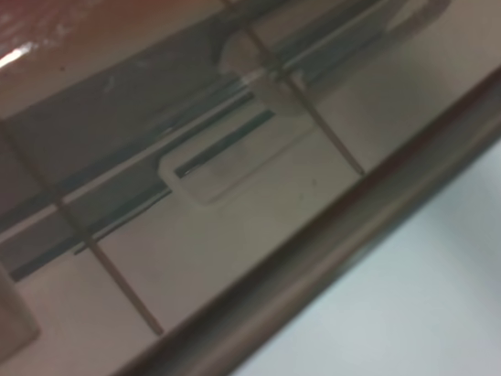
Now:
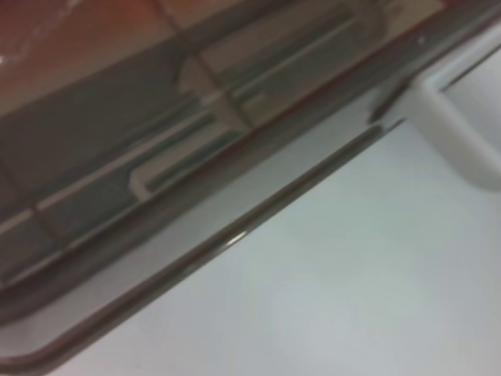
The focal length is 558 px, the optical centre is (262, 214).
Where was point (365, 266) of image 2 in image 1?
[402, 254]
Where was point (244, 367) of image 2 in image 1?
[276, 360]
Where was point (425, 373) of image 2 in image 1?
[465, 366]
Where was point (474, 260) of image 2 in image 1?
out of view
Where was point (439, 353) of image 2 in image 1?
[480, 345]
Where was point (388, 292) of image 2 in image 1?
[426, 281]
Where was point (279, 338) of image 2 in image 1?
[312, 330]
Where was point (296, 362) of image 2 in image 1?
[330, 355]
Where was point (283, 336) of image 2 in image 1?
[316, 327]
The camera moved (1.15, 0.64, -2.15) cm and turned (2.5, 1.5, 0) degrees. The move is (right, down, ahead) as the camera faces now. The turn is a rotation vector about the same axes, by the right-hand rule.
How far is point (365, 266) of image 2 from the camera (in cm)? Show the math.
Match in image 1: (402, 254)
Lens distortion: small
Without the rotation = (402, 254) rotated by (-2.5, -1.5, 0) degrees = (387, 278)
Shift in x = 387 − 365 = 22 px
Pixels from centre = 387 − 262 = 125 px
Depth = (focal length × move right − pixels from centre × move ahead) ÷ shift = (558 × 1.15 − 125 × (-2.15)) ÷ 22 = (641.7 − (-268.75)) ÷ 22 = 910.45 ÷ 22 = 41.4 cm
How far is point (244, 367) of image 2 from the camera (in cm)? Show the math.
Match in image 1: (276, 360)
Lens distortion: small
Without the rotation = (276, 360) rotated by (-2.5, -1.5, 0) degrees = (261, 386)
Shift in y = 386 − 367 = 19 px
Pixels from centre = 386 − 214 = 172 px
Depth = (focal length × move down − pixels from centre × move ahead) ÷ shift = (558 × 0.64 − 172 × (-2.15)) ÷ 19 = (357.12 − (-369.8)) ÷ 19 = 726.92 ÷ 19 = 38.3 cm
